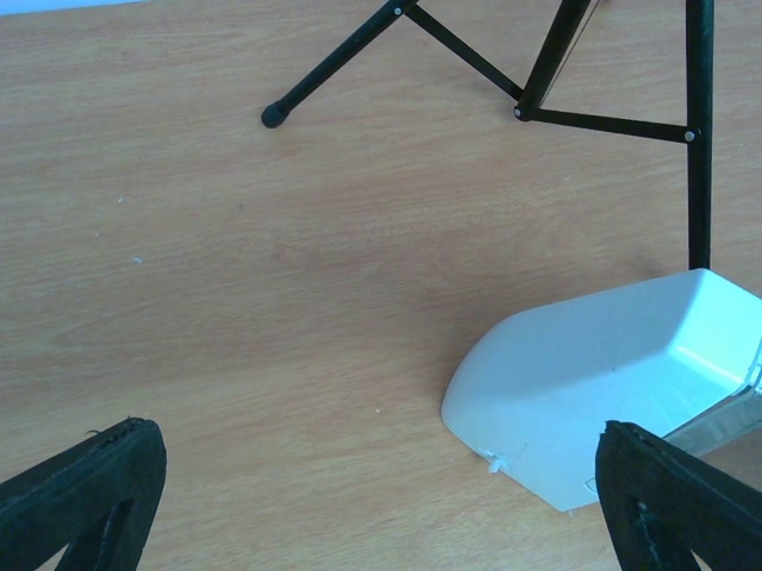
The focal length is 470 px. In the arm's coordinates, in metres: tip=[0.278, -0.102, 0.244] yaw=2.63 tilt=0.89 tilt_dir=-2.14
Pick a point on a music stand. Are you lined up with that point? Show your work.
Music stand: at (694, 133)
Spot straight below the gripper: (355, 482)
Offset right in the picture ≈ 0.199 m
Offset up in the picture ≈ 0.197 m
Picture right, in the arm's axes = (cos(yaw), sin(yaw)) = (cos(2.63), sin(2.63)) = (-0.872, 0.490)
Picture up, in the arm's axes = (-sin(yaw), cos(yaw)) = (-0.490, -0.872)
Move = offset right × picture right + offset up × picture up = 0.199 × (-0.872, 0.490) + 0.197 × (-0.490, -0.872) = (-0.270, -0.074) m
Goal = tip + move = (0.278, -0.102) + (-0.270, -0.074) = (0.008, -0.176) m
Distance to move = √((-0.270)² + (-0.074)²) = 0.280 m
Lined up (within 0.02 m)? 0.280 ≥ 0.02, so no
